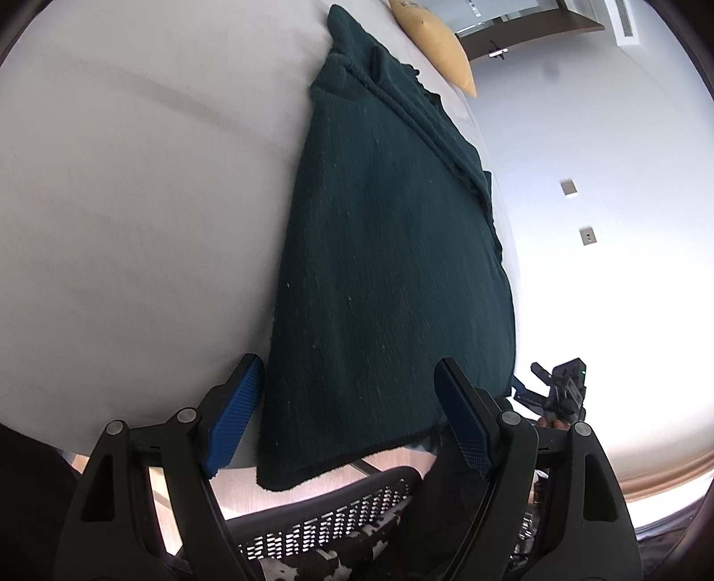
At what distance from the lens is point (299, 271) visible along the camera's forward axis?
0.131 m

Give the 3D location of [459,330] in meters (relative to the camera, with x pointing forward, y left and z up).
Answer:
(0.271, -0.115, -0.043)

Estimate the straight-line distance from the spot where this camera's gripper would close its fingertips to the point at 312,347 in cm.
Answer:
2.0

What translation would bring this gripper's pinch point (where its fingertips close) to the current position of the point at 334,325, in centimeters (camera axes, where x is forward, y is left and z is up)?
(1.0, 0.7, 1.7)

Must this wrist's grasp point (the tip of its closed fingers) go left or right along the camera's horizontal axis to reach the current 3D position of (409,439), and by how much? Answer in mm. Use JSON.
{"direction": "right", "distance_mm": 43}

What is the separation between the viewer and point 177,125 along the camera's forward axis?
0.096 m

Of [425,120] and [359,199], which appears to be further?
[425,120]

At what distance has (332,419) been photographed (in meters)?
0.127

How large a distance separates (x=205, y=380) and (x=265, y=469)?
0.048m

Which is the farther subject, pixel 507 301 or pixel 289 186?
pixel 507 301

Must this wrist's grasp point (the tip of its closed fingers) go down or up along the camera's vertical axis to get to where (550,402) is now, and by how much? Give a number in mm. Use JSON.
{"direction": "down", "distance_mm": 171}

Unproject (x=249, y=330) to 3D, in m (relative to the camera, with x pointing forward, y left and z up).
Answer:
(0.118, 0.045, -0.018)

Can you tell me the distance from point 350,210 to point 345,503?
351mm

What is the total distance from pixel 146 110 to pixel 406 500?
54.5 cm

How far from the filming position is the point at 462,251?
1.060 feet

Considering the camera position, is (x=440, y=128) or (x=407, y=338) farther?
(x=440, y=128)

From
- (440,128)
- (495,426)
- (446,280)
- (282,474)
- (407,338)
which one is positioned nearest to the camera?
(495,426)

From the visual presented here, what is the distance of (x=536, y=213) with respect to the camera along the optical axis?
1.555 metres

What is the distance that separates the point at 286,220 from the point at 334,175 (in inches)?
1.87

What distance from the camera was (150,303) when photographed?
0.281 ft

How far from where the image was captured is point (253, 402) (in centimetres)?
9.6

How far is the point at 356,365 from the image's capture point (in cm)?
14.8

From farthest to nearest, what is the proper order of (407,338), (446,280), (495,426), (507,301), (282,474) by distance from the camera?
1. (507,301)
2. (446,280)
3. (407,338)
4. (282,474)
5. (495,426)

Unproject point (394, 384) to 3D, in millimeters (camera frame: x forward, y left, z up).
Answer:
(171, -29, -61)

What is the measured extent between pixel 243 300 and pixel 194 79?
4.92 inches

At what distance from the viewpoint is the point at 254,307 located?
12.1cm

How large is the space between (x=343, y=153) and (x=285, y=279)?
10.5 centimetres
